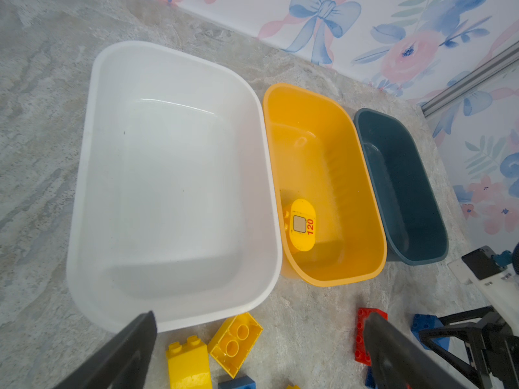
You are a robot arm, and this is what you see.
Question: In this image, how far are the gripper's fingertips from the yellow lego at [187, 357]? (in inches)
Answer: 5 in

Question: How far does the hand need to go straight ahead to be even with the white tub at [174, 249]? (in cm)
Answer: 12 cm

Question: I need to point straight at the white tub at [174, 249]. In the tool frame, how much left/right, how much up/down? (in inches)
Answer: 3 in left and 2 in down

